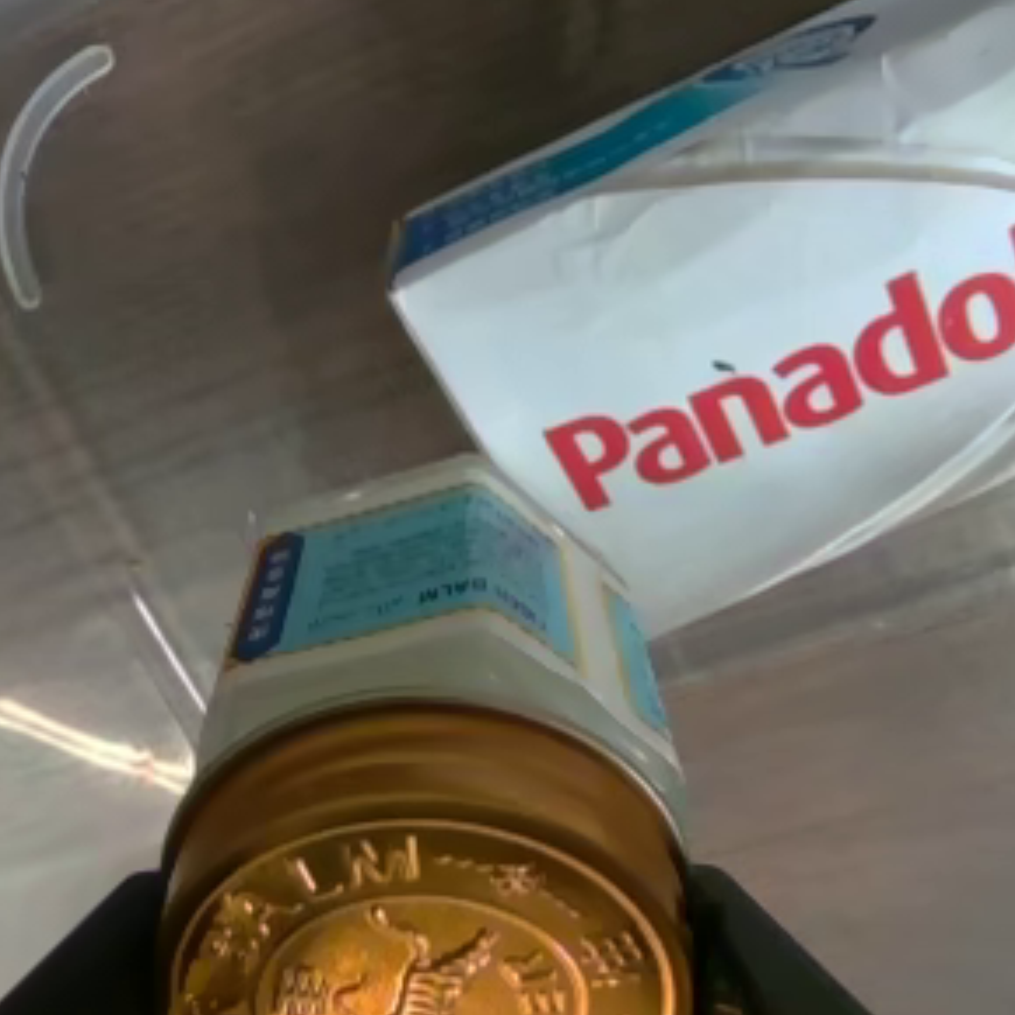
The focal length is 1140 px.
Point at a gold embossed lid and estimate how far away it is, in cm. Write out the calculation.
Location: (428, 978)
Endpoints: (169, 932), (677, 932)
Size in the image = 677 - 169 = 508 px
True size ~ 3.5 cm
Distance from the camera = focal length * true size / size in the image = 1140 * 3.5 / 508 = 7.9 cm
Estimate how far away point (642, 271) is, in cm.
10.2
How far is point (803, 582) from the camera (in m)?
0.16
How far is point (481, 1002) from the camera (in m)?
0.08
